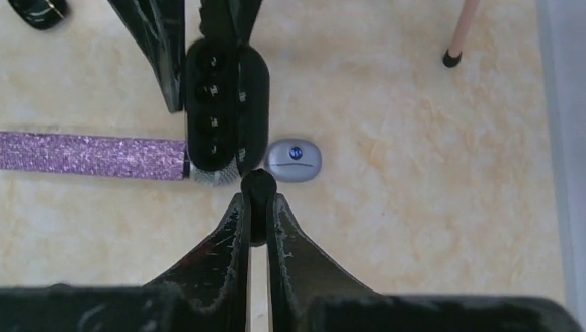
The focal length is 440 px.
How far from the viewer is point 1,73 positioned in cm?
41.5

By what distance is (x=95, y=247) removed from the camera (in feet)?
1.454

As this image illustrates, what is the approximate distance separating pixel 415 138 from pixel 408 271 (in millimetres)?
160

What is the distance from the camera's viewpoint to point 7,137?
39.0 centimetres

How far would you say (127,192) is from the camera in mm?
450

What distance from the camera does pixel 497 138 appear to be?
56.1cm

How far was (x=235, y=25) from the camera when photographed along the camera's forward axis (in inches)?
8.18

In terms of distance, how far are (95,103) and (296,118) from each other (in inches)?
8.42

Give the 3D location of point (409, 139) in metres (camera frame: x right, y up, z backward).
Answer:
(0.139, 0.033, -0.529)

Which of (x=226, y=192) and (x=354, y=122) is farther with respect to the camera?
(x=354, y=122)

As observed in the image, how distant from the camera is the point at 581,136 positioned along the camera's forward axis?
0.570 meters

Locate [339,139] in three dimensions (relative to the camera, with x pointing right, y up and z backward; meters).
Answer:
(0.053, 0.031, -0.507)

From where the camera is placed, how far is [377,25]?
1.689ft

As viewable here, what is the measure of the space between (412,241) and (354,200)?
89 mm

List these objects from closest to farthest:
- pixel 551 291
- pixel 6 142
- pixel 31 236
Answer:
pixel 6 142 < pixel 31 236 < pixel 551 291

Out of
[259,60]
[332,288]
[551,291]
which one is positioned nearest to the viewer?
[332,288]

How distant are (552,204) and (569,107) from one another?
129 mm

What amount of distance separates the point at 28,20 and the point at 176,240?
0.865 feet

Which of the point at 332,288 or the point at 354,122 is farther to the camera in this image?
the point at 354,122

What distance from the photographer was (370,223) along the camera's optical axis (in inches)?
20.45

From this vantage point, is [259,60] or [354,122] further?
[354,122]

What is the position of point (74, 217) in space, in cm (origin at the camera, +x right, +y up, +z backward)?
(-22.2, -5.2, -43.7)

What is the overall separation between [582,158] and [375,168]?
279mm
